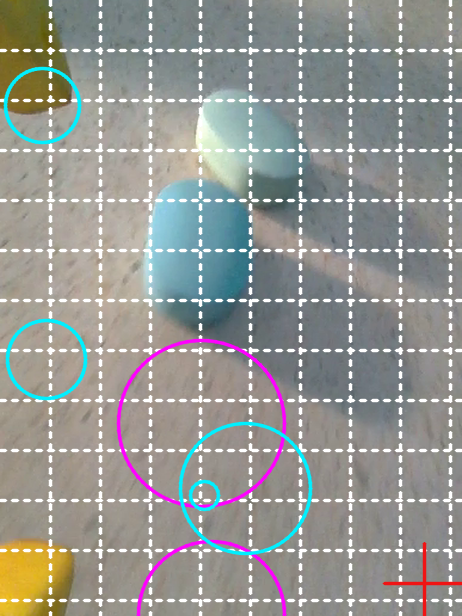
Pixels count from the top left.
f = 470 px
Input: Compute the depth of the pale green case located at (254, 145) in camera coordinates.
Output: about 212 millimeters
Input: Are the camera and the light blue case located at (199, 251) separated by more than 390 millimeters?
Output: no
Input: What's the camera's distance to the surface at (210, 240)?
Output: about 175 millimeters
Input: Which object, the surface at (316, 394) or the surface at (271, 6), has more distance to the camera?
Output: the surface at (271, 6)
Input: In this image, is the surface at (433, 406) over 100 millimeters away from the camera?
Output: yes
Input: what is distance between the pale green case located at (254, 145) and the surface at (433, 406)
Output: about 138 millimeters
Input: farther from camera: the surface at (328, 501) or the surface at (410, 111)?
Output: the surface at (410, 111)
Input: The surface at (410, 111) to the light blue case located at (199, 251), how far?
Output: about 213 millimeters
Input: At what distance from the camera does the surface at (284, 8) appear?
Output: about 329 millimeters
